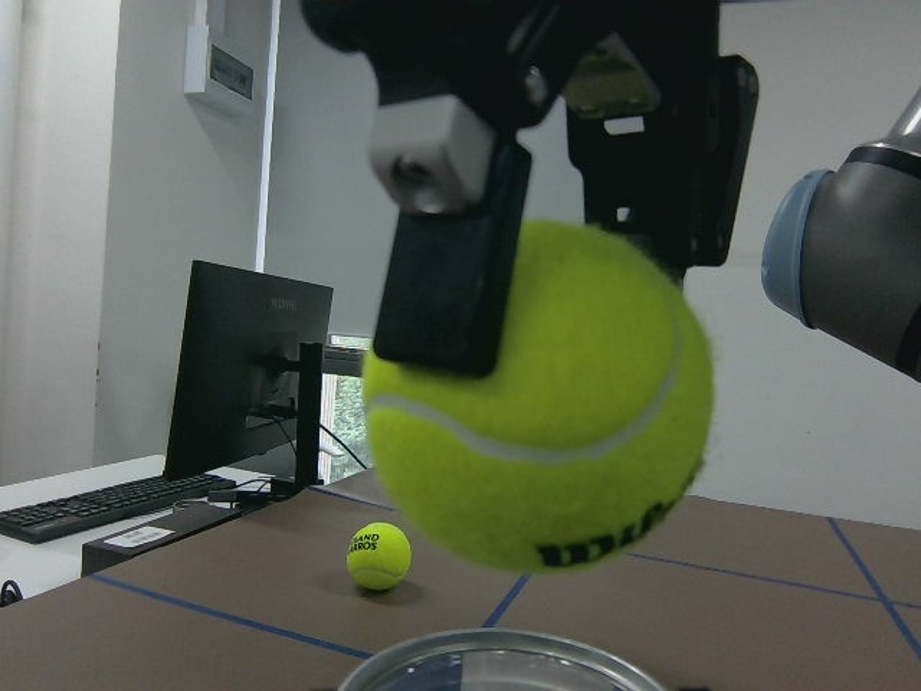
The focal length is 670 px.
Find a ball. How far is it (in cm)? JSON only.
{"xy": [538, 467], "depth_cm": 10.9}
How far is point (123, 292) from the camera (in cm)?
218.1
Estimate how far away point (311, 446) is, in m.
1.174
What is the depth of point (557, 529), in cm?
11.3
